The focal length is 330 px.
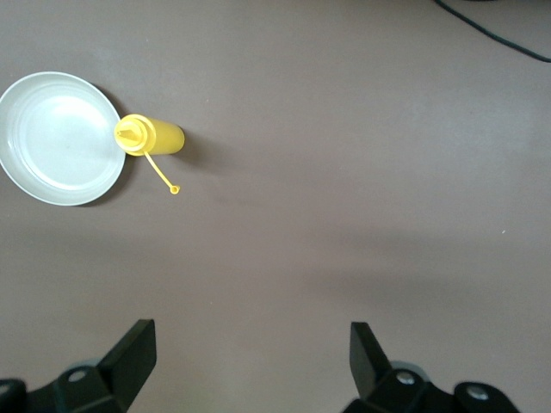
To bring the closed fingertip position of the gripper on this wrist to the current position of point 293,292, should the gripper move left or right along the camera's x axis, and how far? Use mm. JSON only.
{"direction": "right", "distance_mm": 37}

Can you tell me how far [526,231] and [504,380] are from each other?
28.7 cm

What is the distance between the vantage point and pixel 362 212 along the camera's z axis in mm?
550

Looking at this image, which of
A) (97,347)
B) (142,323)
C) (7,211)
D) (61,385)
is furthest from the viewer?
(97,347)

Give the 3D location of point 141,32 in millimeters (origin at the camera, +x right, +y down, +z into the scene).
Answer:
(-204, -264, 495)

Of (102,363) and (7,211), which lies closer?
(102,363)

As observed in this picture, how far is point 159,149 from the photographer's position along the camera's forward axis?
16.93 inches

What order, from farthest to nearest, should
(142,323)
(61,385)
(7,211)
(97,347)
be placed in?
(97,347), (7,211), (142,323), (61,385)

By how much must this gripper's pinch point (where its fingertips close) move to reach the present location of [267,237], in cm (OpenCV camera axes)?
(-0.7, -1.0, 39.3)

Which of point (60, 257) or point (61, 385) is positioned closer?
point (61, 385)

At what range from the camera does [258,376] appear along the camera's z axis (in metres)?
0.61

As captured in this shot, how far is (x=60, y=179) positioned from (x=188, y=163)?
0.20m

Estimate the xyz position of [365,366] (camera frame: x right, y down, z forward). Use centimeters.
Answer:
(3.2, 5.8, 12.1)

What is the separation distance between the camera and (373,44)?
1.645 ft

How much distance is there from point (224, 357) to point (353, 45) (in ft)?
1.86

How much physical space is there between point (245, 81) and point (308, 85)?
97 millimetres

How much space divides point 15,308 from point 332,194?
1.909 ft

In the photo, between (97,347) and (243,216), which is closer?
(243,216)

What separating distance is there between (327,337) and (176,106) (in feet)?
1.53

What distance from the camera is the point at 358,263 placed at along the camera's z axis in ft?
1.86

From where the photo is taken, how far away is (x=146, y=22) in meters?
0.49

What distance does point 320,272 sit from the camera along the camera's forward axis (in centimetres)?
56.9

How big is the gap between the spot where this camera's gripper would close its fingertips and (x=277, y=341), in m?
0.47

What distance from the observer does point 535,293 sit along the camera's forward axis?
58.1cm

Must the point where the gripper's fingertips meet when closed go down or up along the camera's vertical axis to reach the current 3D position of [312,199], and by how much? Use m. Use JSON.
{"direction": "up", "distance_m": 0.074}

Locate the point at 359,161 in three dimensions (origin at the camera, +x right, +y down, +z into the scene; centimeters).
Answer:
(13.1, -7.5, 53.4)

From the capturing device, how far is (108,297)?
1.884ft
